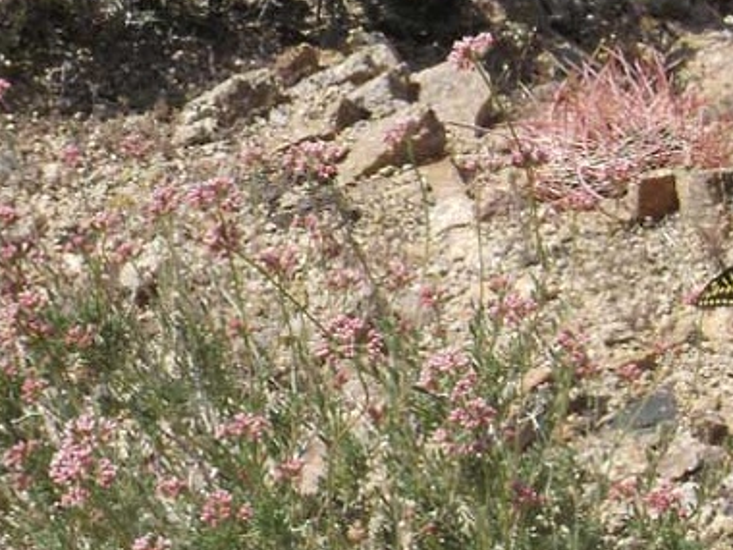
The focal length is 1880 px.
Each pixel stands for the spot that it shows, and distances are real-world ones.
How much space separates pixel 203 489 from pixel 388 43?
9.11 ft

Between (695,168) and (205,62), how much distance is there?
1.87 meters

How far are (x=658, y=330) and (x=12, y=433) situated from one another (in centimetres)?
184

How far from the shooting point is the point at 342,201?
5.79 m

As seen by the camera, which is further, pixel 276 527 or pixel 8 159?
pixel 8 159

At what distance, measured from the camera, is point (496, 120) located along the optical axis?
6.17m

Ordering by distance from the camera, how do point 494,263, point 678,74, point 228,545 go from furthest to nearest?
point 678,74, point 494,263, point 228,545

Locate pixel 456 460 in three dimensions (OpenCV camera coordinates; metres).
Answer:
(0.17, 0.35, 3.59)

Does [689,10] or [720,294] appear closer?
[720,294]

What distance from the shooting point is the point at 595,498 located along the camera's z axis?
376 cm

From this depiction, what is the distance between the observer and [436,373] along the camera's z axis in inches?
151

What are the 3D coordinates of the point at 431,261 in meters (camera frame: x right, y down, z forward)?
(0.19, -0.04, 5.52)

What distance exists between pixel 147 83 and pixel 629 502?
3084 mm

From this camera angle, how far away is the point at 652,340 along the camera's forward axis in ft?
16.7

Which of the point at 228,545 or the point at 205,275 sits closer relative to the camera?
the point at 228,545

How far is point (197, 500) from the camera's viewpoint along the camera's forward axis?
3.73 m

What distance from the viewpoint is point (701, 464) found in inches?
181

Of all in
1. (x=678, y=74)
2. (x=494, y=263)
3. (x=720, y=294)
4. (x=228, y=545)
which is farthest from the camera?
(x=678, y=74)

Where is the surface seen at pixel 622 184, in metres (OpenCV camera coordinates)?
(0.78, -0.28, 5.73)

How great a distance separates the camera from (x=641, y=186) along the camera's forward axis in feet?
18.5

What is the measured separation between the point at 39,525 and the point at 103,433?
33 cm

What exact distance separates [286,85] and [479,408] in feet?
10.1

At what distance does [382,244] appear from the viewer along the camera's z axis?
5.63 meters
